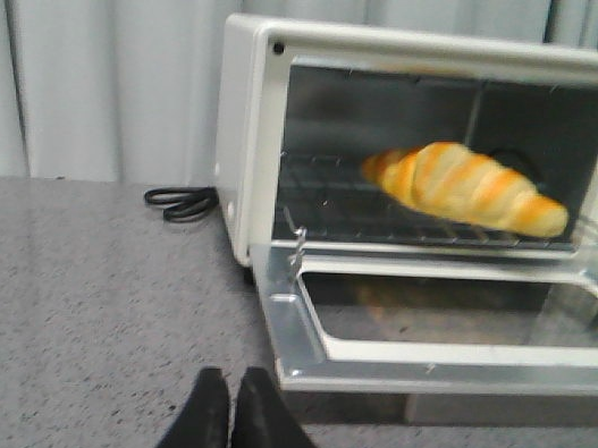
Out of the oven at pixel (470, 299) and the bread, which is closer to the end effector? The bread sits closer.
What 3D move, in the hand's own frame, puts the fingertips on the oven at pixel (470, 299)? Move the gripper 196 mm to the right, 127 mm down and 315 mm forward.
